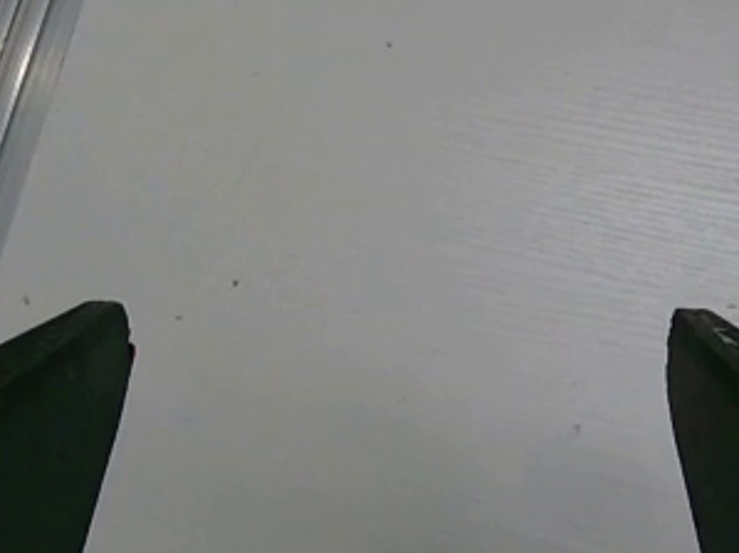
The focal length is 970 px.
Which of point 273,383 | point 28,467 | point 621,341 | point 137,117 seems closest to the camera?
point 28,467

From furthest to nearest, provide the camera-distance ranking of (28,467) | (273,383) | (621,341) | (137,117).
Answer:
(137,117), (273,383), (621,341), (28,467)

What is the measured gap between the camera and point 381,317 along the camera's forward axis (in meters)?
0.389

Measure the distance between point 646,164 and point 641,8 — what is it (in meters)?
0.067

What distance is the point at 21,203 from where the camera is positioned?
0.439 m

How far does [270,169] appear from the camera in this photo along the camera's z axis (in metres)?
0.411

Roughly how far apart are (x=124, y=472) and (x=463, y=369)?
0.468 ft

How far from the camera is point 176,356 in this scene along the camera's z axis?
1.326ft

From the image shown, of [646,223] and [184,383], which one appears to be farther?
[184,383]

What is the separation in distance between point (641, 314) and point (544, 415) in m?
0.053

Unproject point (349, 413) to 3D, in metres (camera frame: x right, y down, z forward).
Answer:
(-0.007, 0.053, 0.384)

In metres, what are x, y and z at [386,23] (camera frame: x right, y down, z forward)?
(0.008, -0.109, 0.412)

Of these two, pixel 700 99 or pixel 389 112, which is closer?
pixel 700 99

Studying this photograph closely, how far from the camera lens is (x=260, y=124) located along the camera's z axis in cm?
41.6

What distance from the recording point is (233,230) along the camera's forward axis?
0.409 m

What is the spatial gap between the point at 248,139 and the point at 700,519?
1.035 feet

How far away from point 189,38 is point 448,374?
18.9cm

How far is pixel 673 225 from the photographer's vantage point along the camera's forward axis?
37.0 centimetres

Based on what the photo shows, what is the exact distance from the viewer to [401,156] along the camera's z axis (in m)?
0.399

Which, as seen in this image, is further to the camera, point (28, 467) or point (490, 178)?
point (490, 178)

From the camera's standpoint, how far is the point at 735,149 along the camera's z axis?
1.215ft

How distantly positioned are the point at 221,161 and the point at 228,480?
0.433 feet

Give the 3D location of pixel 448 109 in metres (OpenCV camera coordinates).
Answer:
(0.033, -0.069, 0.399)
